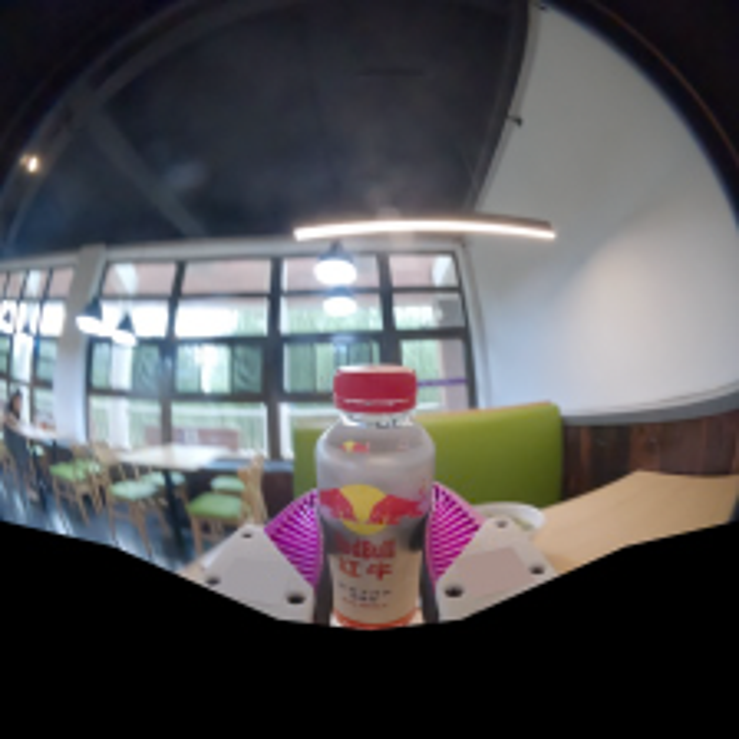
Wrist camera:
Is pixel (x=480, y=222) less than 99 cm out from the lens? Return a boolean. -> False
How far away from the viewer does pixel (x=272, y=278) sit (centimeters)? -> 325.5 cm
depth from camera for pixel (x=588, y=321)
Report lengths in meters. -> 1.355 m
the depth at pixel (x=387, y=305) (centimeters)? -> 341.2 cm
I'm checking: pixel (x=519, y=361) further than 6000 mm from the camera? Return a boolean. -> False
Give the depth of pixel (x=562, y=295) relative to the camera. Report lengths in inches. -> 63.3 in
